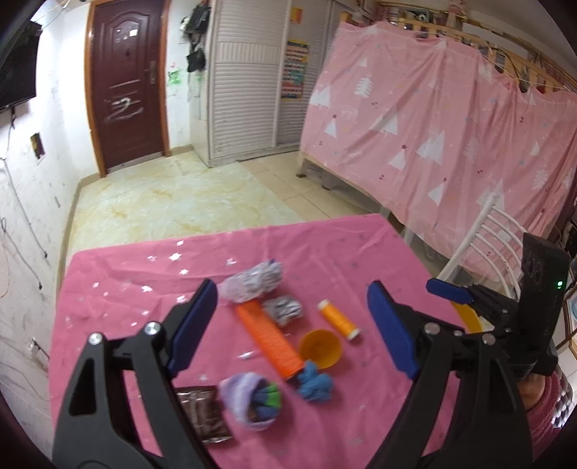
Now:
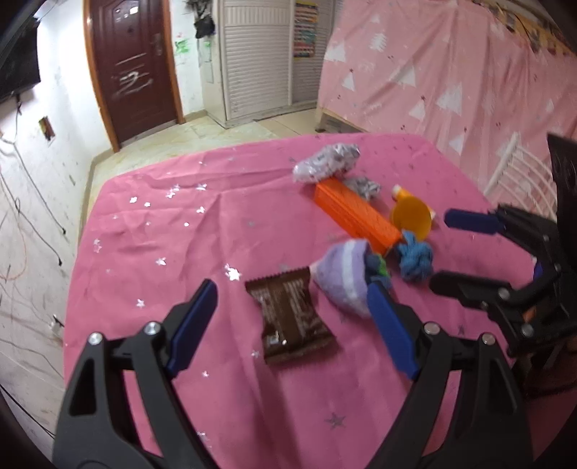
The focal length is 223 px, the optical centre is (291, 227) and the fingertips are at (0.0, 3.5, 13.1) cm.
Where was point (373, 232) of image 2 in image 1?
[277, 362]
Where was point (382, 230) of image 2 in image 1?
[285, 361]
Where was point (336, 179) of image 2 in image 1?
[256, 302]
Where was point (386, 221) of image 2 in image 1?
[291, 352]
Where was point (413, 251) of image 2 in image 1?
[309, 383]
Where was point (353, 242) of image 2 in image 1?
[250, 376]
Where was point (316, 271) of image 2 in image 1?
[222, 389]
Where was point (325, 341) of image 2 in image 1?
[225, 438]
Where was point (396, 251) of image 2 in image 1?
[296, 379]
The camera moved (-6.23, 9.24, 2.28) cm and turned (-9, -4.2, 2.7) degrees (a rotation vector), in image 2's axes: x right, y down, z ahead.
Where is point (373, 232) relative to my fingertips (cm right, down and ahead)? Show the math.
Match in image 1: (277, 362)
Lens distortion: too large to triangulate
Depth ≈ 17.5 cm
Right of the camera ≈ 6.7 cm
Down from the camera ≈ 0.4 cm
From the fingertips = (right, down, depth) - fingertips = (6.7, 0.4, 17.5) - (0.0, 3.5, 13.1) = (6.7, -3.1, 4.4) cm
Between the fingers? no
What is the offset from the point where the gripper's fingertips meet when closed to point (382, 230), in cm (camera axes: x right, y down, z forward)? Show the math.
Match in image 1: (285, 361)
Lens distortion: too large to triangulate
Depth ≈ 17.5 cm
Right of the camera ≈ 7.6 cm
Down from the camera ≈ 0.2 cm
From the fingertips = (right, down, depth) - fingertips = (7.6, 0.2, 17.5) - (0.0, 3.5, 13.1) = (7.6, -3.3, 4.4) cm
Between the fingers? no
